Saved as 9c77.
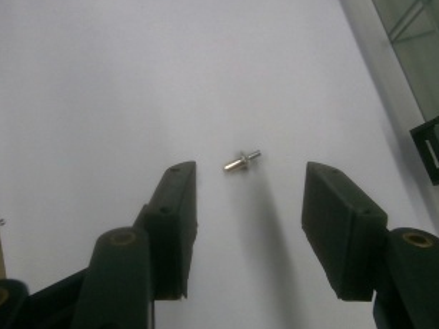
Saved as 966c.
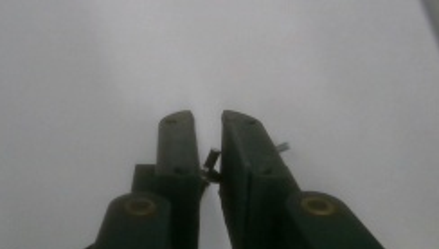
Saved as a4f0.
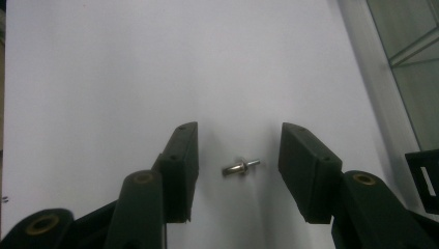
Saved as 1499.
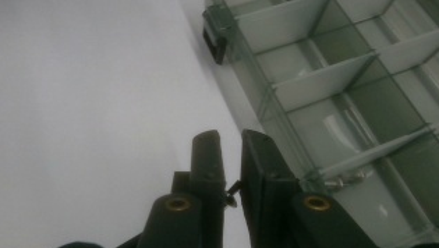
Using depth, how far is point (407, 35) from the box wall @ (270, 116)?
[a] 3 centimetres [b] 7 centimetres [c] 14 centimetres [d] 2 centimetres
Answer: [c]
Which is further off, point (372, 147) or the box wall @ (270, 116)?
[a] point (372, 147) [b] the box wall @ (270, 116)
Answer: [a]
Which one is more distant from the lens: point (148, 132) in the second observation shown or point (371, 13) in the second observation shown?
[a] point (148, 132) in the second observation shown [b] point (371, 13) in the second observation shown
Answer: [b]
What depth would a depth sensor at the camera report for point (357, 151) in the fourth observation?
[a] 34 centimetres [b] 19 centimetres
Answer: [b]
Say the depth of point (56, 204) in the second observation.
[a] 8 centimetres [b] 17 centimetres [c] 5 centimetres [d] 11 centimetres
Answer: [d]
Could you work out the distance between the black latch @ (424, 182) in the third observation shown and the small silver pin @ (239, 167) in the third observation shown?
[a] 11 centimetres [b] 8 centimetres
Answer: [b]
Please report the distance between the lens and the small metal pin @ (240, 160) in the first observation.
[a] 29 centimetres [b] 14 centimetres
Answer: [b]
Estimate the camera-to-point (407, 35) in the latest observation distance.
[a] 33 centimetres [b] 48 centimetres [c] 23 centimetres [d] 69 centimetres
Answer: [c]
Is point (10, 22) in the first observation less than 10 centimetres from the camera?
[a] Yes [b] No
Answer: [b]
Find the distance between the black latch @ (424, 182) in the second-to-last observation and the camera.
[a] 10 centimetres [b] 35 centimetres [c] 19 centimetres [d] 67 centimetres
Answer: [a]
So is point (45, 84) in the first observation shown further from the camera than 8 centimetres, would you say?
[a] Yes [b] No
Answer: [a]
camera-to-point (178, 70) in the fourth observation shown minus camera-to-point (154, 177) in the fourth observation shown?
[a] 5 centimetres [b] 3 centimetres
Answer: [b]
